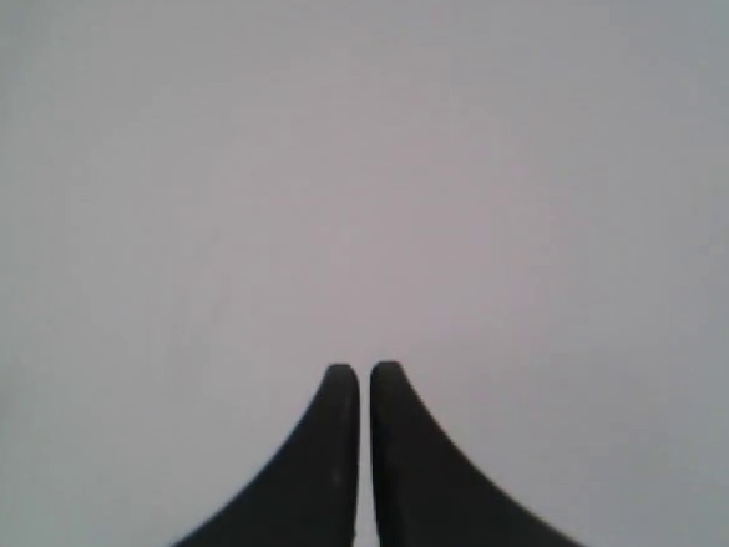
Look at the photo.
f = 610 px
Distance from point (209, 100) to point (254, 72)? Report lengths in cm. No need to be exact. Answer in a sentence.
Point (254, 72) and point (209, 100) are 4 centimeters apart.

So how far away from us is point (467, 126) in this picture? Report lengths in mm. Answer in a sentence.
The camera is separated from point (467, 126) by 382 millimeters.

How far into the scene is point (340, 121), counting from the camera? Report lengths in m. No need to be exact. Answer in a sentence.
Looking through the camera, point (340, 121) is about 0.39 meters away.

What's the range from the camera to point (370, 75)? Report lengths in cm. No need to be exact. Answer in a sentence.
Point (370, 75) lies at roughly 40 centimeters from the camera.

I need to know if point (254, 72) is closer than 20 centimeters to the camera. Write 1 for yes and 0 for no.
0

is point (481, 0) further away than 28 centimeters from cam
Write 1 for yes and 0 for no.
1

